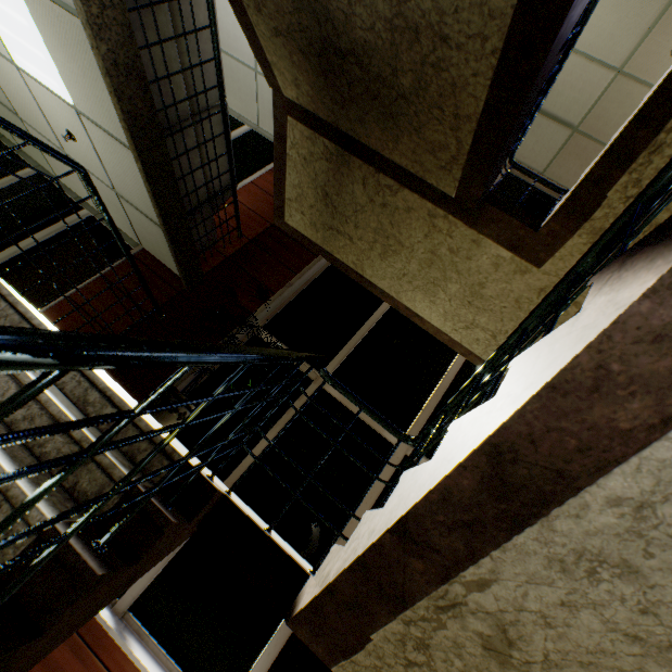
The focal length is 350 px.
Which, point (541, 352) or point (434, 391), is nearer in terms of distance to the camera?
point (541, 352)

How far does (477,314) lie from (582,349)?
387 centimetres

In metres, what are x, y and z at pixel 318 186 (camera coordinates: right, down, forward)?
(-0.23, -1.99, 4.58)

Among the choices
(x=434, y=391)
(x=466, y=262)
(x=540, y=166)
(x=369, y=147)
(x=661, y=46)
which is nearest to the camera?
(x=369, y=147)

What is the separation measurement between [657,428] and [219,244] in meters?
5.55

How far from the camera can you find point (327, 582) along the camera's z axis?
135 centimetres

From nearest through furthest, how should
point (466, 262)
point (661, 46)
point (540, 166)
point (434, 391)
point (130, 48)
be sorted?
point (130, 48) → point (466, 262) → point (434, 391) → point (661, 46) → point (540, 166)

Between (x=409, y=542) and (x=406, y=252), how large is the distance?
379 cm

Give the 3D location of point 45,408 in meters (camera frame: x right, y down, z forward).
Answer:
(-1.25, 0.31, 1.48)

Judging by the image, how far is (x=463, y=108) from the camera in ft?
7.66

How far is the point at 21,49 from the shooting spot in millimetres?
3298

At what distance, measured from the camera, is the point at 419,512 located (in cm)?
104

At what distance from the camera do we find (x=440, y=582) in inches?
42.7

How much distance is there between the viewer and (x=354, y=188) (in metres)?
4.23

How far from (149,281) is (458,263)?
4172mm

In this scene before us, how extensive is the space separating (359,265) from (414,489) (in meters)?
4.29

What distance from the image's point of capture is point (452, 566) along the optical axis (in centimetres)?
105

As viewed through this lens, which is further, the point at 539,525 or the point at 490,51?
the point at 490,51

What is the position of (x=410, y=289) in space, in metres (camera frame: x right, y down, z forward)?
(1.03, -0.65, 4.81)

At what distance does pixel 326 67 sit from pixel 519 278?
8.93 feet

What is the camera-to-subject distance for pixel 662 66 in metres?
5.54

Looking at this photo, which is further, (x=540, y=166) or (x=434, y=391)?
(x=540, y=166)

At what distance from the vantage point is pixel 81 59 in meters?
2.75
